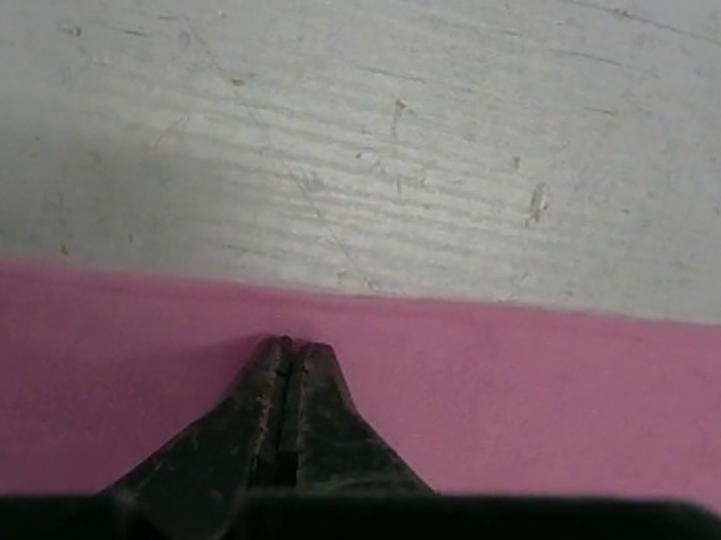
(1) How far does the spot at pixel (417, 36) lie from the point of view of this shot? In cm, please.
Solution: Around 15.4 cm.
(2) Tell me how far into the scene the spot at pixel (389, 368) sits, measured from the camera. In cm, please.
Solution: Around 15.7 cm.
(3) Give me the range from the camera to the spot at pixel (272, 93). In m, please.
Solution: Around 0.149 m.
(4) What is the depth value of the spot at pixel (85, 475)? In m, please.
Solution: Around 0.145 m.
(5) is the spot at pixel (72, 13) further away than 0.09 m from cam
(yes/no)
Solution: Yes.
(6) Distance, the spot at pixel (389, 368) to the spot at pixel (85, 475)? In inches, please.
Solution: Around 2.3 in.
